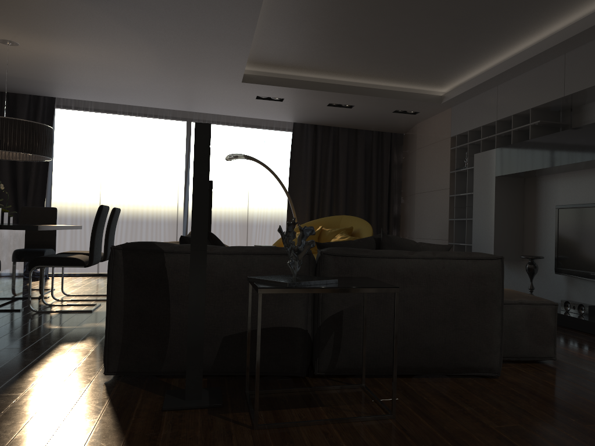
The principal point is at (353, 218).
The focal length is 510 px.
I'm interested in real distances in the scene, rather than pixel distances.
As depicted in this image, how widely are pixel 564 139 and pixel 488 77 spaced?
4.30 feet

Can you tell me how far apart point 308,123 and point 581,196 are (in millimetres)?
4715

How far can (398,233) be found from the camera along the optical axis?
9094 millimetres

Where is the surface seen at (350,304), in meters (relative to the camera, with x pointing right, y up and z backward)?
(-0.02, -0.46, -2.71)

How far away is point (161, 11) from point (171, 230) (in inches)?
178

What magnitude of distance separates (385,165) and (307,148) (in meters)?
1.41

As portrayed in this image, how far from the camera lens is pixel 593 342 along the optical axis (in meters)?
3.86

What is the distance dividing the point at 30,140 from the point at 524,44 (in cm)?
480

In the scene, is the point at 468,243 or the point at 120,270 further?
the point at 468,243

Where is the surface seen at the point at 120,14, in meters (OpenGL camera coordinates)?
(-1.89, 1.66, -4.16)

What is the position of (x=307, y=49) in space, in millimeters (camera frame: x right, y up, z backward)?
(-484, 1775, -5390)

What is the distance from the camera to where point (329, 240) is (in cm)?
679

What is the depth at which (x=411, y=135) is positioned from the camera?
8400mm

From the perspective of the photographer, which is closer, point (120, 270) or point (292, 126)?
point (120, 270)

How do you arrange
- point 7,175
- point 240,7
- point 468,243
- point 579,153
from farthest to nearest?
point 7,175 > point 468,243 > point 579,153 > point 240,7

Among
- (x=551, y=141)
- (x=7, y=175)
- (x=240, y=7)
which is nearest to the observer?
(x=240, y=7)

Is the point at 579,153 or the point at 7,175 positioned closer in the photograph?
the point at 579,153

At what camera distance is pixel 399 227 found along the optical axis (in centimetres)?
909

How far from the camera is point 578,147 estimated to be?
4.54m

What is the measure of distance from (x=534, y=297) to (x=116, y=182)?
6.53m

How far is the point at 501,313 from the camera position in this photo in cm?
285

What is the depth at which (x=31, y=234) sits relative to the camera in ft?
19.2

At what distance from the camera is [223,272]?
2.66 m
